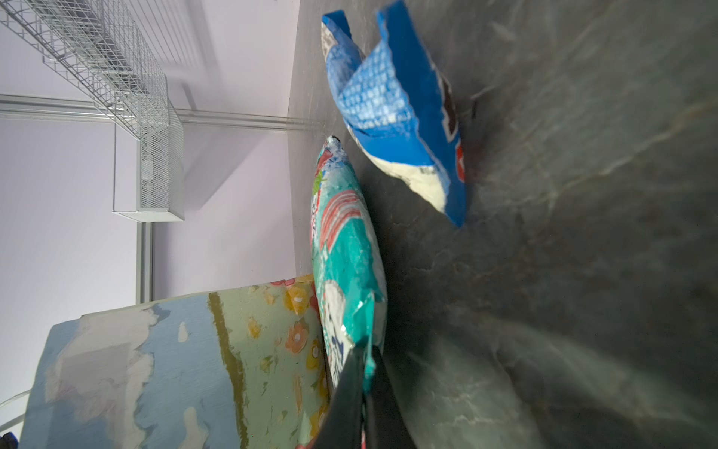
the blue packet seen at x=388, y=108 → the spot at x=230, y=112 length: 84.8cm
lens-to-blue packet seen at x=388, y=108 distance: 6.8cm
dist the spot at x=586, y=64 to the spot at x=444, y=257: 6.7cm
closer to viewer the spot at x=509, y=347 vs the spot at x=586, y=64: the spot at x=586, y=64
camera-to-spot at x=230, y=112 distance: 76.3cm
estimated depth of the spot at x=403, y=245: 13.1cm
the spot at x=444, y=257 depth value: 10.1cm
